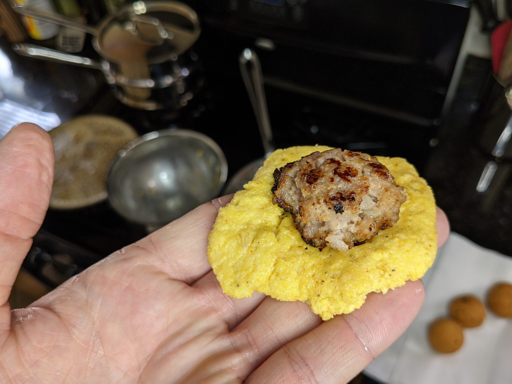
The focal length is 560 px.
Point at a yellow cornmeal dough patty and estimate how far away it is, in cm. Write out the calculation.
Location: (306, 267)
Endpoints: (208, 249), (436, 241)
Size in pixels = sqrt((436 - 208)^2 + (249 - 241)^2) = 228 px
Actual size: about 9.0 cm
Depth = focal length * actual size / size in pixels = 560 * 9.0 / 228 = 22.1 cm
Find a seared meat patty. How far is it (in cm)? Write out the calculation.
Location: (338, 197)
Endpoints: (272, 189), (401, 204)
Size in pixels = sqrt((401 - 272)^2 + (204 - 189)^2) = 130 px
Actual size: about 5.1 cm
Depth = focal length * actual size / size in pixels = 560 * 5.1 / 130 = 22.0 cm
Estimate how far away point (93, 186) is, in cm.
30.9
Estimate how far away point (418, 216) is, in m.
0.226
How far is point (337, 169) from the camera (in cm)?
21.8
